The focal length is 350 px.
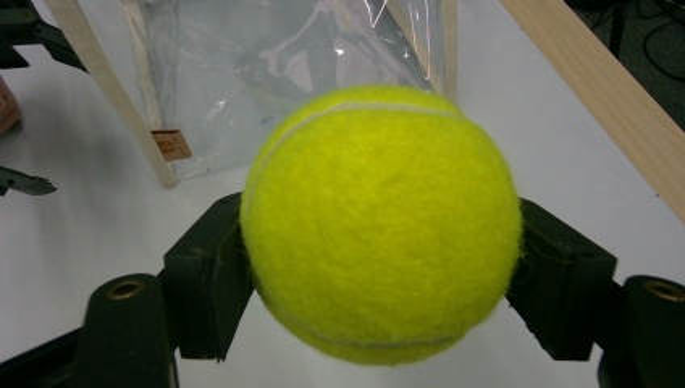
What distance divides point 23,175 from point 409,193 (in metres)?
0.21

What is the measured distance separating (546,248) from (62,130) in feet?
1.15

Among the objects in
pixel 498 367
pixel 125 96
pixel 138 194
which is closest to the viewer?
pixel 125 96

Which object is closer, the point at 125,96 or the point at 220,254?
the point at 220,254

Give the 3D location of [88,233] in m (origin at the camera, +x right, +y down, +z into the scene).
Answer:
(-0.184, 0.029, 0.253)

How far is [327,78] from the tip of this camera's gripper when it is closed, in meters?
0.24

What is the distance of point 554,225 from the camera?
7.9 cm

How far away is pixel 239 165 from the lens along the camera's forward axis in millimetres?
280

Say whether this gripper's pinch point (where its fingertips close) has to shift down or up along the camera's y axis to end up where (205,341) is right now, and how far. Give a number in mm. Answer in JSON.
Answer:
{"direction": "down", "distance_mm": 23}

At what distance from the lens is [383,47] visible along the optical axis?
0.34m

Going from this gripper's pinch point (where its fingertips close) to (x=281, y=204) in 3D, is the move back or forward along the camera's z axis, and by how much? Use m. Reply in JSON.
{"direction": "back", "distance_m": 0.045}

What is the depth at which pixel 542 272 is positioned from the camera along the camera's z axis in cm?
7.6

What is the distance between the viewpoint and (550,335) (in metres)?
0.07

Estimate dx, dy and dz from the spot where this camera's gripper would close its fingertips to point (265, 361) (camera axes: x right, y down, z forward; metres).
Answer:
(-0.058, 0.102, 0.113)

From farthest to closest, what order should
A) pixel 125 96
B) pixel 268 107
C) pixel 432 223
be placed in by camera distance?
pixel 268 107, pixel 125 96, pixel 432 223

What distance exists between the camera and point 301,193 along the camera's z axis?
0.07 metres

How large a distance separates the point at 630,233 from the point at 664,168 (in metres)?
0.10

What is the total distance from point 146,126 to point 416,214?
210 mm

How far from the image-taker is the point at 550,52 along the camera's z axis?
37.2cm

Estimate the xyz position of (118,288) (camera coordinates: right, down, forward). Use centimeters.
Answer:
(-4.1, 1.7, 6.4)

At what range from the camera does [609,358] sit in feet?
0.21

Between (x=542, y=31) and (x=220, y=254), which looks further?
(x=542, y=31)

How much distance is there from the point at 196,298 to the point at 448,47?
0.27m

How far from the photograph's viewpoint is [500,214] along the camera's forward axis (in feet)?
0.23

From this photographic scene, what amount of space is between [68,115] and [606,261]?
365mm

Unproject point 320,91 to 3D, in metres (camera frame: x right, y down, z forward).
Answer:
(-0.019, -0.091, 0.313)

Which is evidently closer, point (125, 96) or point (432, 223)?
point (432, 223)
